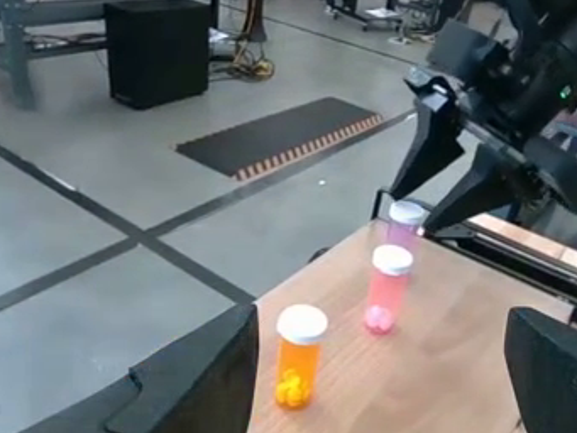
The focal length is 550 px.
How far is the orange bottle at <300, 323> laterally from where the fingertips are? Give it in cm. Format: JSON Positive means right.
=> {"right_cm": -3.5}
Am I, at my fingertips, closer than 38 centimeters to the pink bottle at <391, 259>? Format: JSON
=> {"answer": true}
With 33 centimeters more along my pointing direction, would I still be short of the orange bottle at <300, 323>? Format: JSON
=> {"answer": false}
